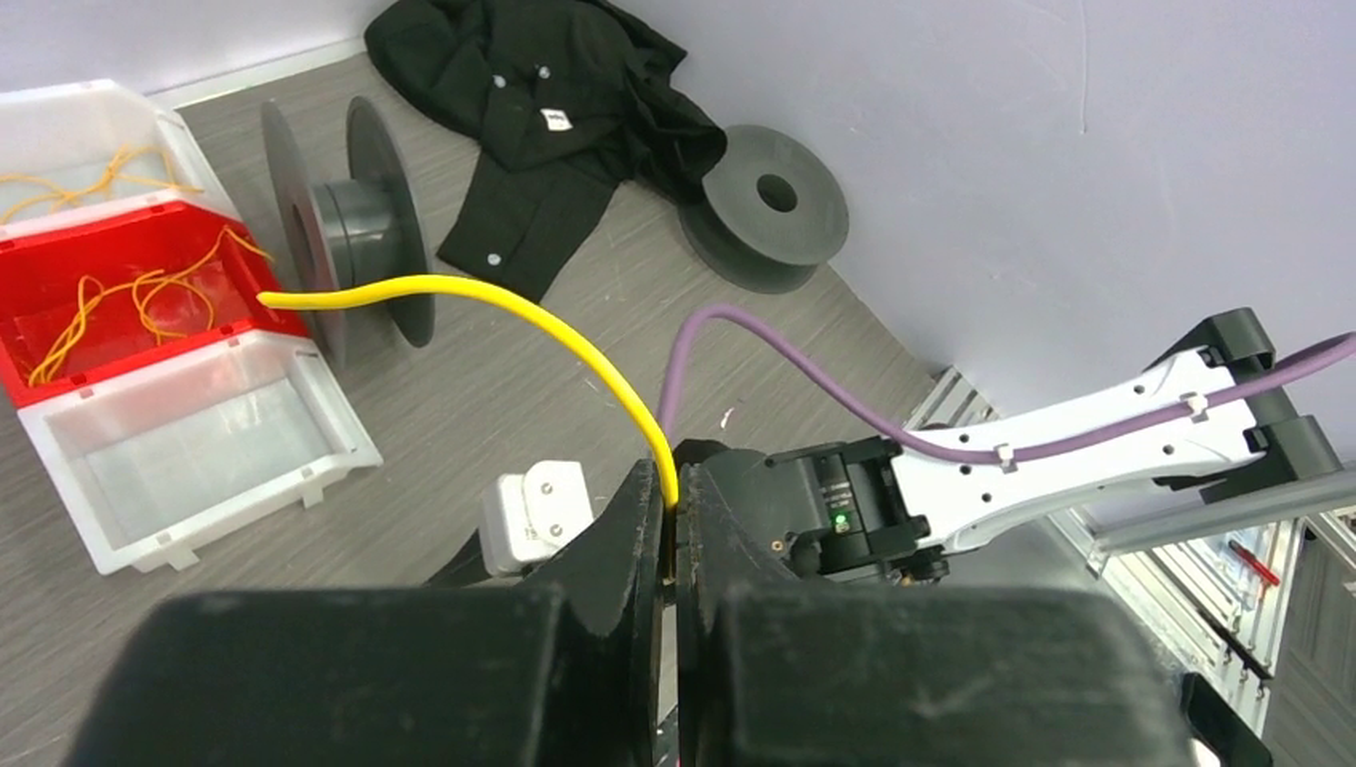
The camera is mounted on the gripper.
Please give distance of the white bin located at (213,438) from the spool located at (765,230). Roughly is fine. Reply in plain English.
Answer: Best guess: 22 inches.
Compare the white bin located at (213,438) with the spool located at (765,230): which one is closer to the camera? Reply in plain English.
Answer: The white bin.
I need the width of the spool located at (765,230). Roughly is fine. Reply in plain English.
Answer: 7 inches, roughly.
